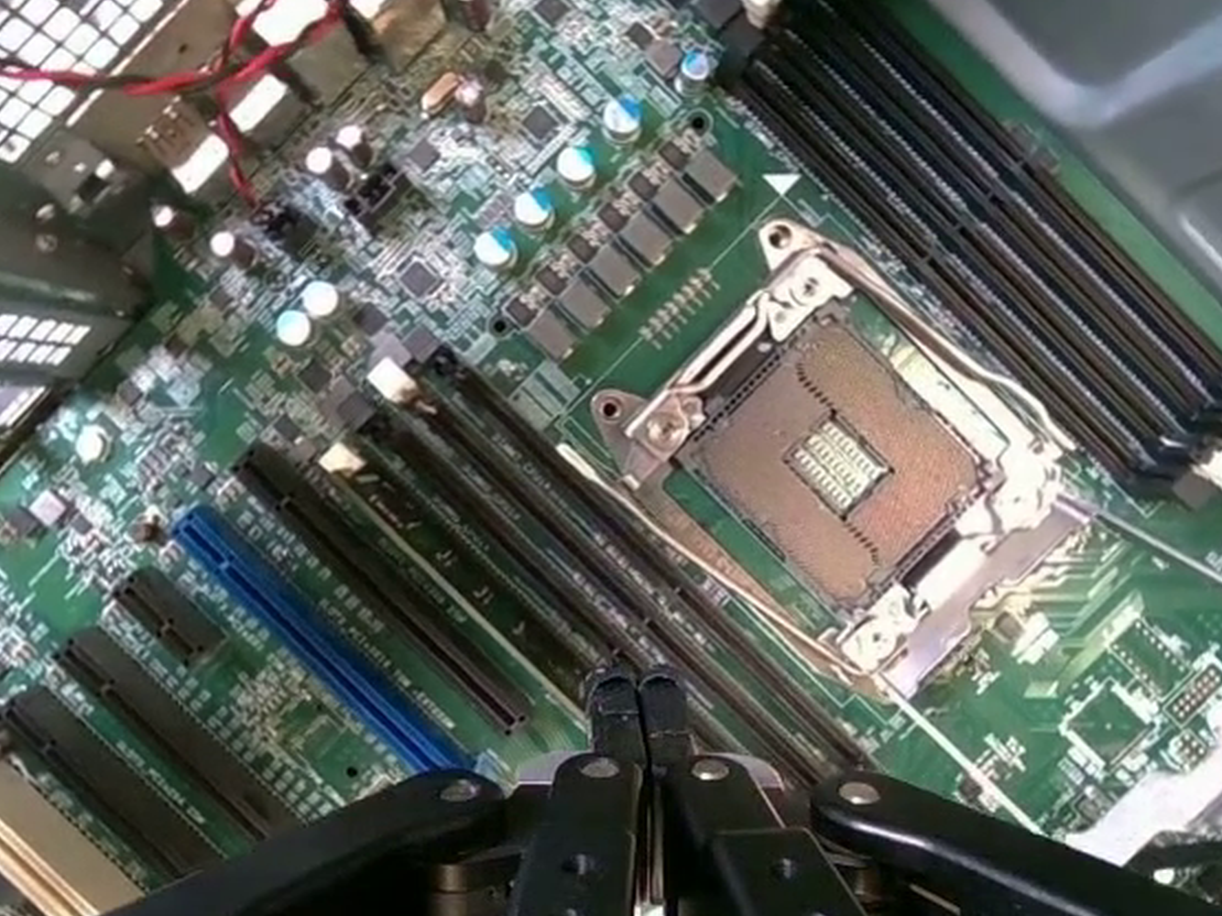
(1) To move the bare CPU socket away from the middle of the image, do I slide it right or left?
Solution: right
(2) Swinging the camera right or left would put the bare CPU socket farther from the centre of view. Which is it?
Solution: left
